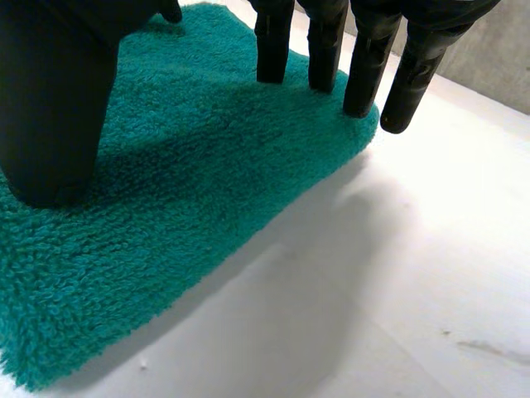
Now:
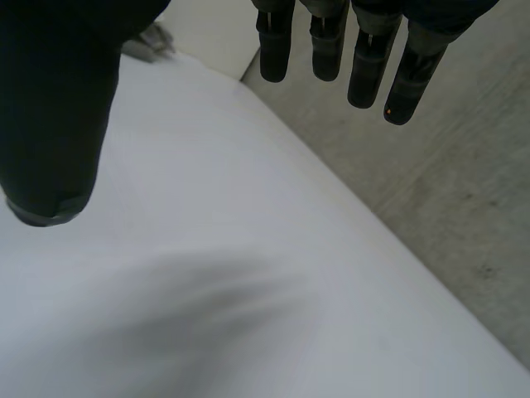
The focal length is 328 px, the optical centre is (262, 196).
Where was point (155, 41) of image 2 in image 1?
out of view
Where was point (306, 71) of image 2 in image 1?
out of view
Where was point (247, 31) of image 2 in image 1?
out of view
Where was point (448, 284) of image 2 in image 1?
out of view
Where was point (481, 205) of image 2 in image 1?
out of view
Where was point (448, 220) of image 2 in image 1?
out of view
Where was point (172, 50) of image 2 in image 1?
out of view
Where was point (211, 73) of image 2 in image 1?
out of view
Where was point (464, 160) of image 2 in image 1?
out of view
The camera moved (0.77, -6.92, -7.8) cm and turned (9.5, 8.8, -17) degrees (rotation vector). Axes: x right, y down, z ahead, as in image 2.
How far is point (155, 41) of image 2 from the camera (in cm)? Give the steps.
In image 1: out of view, so can't triangulate
Depth ≈ 59.6 cm
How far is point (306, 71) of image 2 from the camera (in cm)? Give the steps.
In image 1: out of view, so can't triangulate
Depth ≈ 84.1 cm
